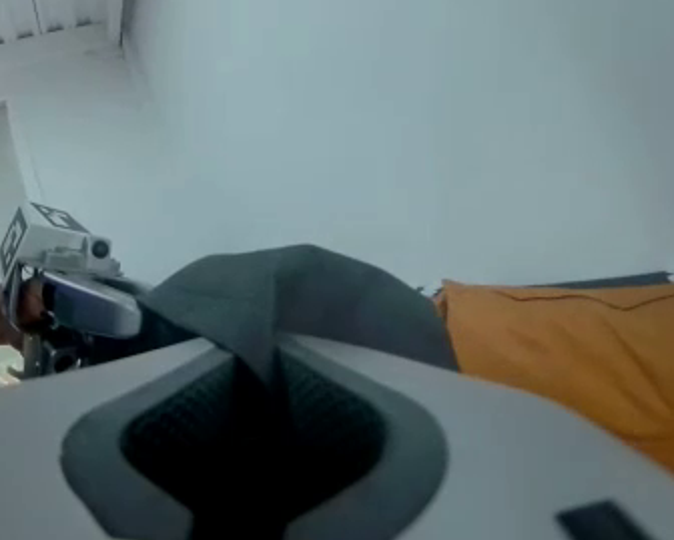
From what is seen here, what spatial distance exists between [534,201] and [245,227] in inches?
46.48

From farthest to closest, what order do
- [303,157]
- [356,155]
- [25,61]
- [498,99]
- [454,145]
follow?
[25,61], [303,157], [356,155], [454,145], [498,99]

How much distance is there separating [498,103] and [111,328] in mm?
625

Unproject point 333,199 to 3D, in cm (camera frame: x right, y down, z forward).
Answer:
(-0.5, -20.5, 89.0)

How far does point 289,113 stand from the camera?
0.83 meters

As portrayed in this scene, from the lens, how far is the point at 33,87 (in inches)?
45.79

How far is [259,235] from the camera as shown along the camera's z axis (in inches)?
52.28

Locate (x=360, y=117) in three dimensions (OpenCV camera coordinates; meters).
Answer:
(0.070, -0.362, 0.684)

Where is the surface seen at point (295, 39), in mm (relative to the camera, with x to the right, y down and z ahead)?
(-83, -620, 665)

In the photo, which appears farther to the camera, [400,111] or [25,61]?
[25,61]

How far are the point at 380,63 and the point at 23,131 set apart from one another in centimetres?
231.2

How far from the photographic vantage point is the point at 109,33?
4.404 feet

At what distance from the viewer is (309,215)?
1.01 m

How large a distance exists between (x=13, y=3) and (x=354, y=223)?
2.44 m

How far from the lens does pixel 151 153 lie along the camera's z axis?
69.92 inches

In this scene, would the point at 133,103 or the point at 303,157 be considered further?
the point at 133,103

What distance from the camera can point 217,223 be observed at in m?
1.63

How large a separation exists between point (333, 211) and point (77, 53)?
92.95 inches

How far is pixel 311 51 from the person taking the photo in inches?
25.86

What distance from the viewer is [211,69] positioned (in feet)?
3.26

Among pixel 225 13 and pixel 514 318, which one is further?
pixel 225 13

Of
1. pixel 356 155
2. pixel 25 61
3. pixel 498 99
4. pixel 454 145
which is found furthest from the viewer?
pixel 25 61

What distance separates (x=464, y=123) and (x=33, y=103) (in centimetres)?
254.4
